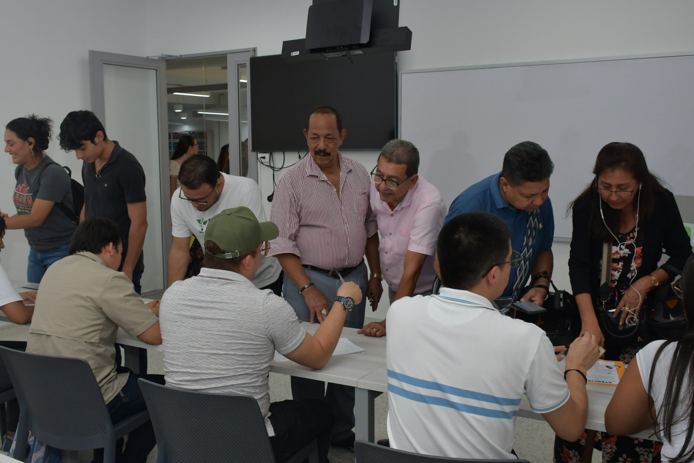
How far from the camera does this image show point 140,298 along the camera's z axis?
2158 millimetres

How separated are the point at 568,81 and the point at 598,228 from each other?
2100 millimetres

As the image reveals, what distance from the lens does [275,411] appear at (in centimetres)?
184

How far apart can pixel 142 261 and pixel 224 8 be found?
2.86 metres

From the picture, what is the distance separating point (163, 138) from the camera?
5.57m

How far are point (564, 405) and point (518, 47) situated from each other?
10.7 feet

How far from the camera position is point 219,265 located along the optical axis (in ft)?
5.56

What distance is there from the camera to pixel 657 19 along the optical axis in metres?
3.57

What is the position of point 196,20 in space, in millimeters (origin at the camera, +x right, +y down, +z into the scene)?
(-1445, -2028, 5262)

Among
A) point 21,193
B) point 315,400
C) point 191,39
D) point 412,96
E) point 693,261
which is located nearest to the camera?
point 693,261

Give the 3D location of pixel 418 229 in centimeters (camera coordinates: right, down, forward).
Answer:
(30, -1, 227)

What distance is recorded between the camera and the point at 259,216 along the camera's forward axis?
2.79 metres

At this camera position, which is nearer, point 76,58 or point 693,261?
point 693,261

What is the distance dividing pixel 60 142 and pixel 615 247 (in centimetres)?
282

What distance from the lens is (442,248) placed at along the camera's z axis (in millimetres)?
1418

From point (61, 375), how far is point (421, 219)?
143cm

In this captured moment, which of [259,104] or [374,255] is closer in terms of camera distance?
[374,255]

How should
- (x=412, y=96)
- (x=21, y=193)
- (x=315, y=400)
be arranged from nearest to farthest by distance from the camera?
(x=315, y=400) → (x=21, y=193) → (x=412, y=96)

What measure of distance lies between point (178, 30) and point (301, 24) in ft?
4.62

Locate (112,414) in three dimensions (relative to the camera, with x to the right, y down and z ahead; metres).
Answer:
(-0.87, 0.68, 2.02)

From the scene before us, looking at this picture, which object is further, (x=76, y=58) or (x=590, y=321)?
(x=76, y=58)

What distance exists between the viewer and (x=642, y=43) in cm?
362

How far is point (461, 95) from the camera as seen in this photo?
4168 millimetres
